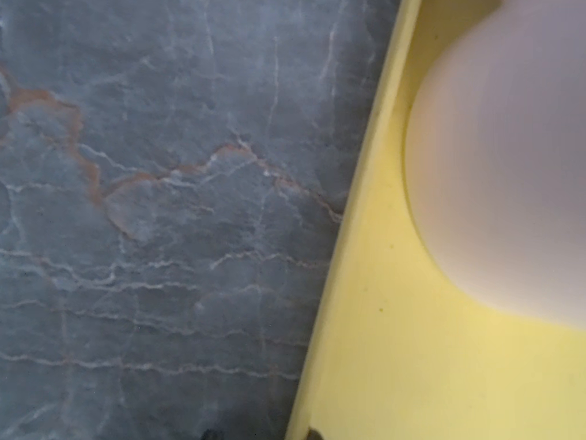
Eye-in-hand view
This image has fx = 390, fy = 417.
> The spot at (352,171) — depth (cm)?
10.7 cm, roughly.
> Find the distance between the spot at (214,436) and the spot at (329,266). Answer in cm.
4.7 cm or so.
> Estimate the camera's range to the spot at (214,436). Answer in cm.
Around 8.7 cm.
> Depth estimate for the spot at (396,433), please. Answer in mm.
That's 106 mm.
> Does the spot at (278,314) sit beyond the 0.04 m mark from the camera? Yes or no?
Yes.
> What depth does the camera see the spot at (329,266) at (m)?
It's about 0.103 m away.
